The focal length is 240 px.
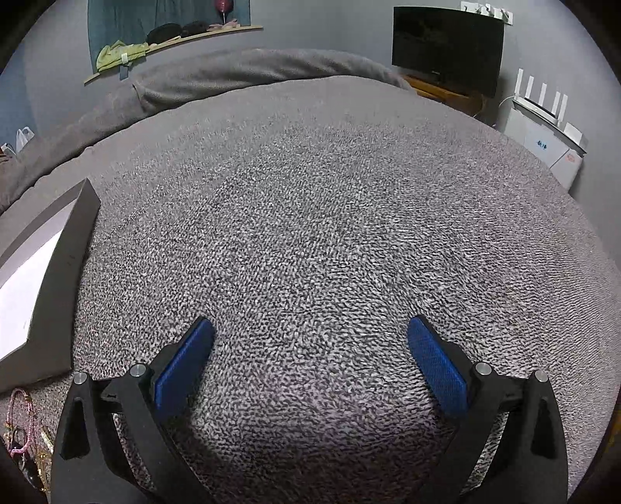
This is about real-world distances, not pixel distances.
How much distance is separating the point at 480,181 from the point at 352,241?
177 millimetres

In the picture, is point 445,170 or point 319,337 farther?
point 445,170

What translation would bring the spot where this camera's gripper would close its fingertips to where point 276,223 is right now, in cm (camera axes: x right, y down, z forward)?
(-2.0, -5.4, 1.1)

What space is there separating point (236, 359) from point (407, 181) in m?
0.175

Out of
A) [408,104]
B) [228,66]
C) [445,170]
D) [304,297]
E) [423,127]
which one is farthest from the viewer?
[228,66]

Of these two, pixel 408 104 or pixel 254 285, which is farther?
pixel 408 104

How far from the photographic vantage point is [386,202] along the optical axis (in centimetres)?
15.5

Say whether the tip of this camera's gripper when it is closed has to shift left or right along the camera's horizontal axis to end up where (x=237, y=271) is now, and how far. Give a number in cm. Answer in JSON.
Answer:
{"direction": "left", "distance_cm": 3.7}

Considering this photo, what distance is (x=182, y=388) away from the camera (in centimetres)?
6.9

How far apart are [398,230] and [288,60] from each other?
62.0 centimetres

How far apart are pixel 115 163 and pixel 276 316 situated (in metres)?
0.367

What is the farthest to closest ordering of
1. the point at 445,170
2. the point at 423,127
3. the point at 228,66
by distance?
the point at 228,66 → the point at 423,127 → the point at 445,170

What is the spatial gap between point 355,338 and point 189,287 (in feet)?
0.279

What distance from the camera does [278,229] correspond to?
13.7 centimetres

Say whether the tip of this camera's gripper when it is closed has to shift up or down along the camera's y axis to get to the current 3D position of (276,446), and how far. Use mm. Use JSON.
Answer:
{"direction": "down", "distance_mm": 37}

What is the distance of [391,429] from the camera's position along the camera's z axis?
6.9 centimetres

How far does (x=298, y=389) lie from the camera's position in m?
0.081

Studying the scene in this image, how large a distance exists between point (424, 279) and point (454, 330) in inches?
1.25

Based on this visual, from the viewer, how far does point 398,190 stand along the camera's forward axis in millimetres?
166

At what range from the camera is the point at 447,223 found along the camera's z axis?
14.3cm

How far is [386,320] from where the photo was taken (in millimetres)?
100

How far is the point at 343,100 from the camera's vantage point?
0.340 metres

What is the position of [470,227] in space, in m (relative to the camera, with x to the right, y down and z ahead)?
(0.117, -0.018, 0.142)

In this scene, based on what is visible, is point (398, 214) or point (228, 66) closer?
point (398, 214)

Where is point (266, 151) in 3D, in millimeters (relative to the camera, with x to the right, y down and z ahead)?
(-39, -95, 206)

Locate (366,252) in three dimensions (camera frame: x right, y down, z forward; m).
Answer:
(0.032, 0.000, 0.126)

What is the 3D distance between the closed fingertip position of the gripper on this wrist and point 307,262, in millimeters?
33
